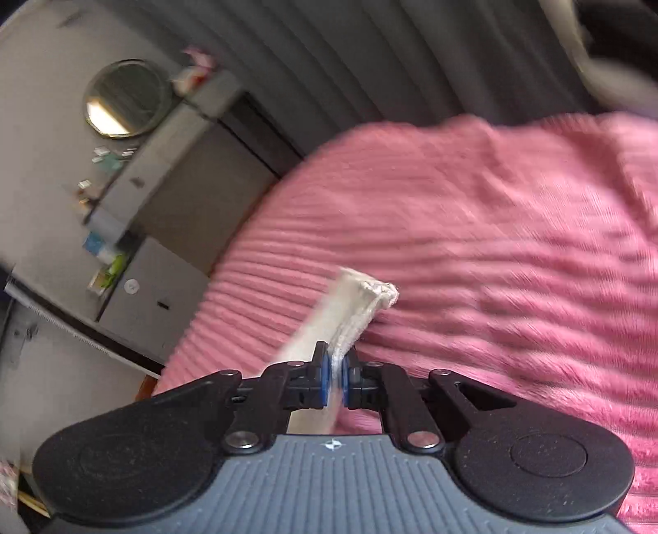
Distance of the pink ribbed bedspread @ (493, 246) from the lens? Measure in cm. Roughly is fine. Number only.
15
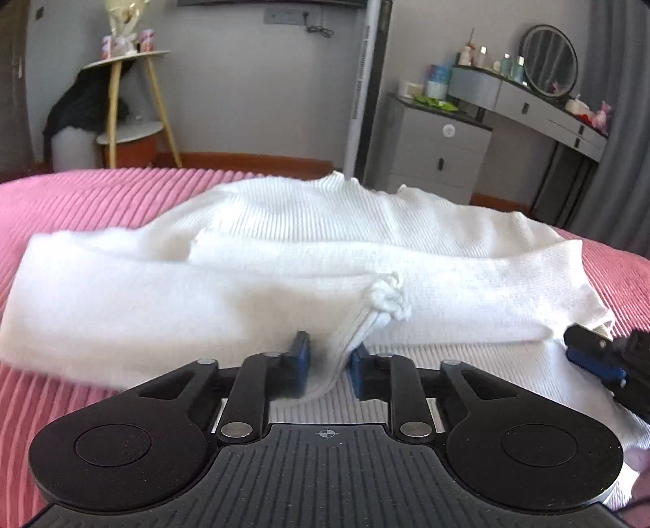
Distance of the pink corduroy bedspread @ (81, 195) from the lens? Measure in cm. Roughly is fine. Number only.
27
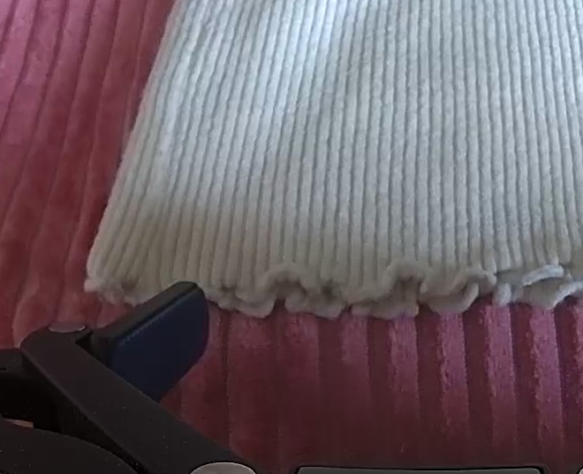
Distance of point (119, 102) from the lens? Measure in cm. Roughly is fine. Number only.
21
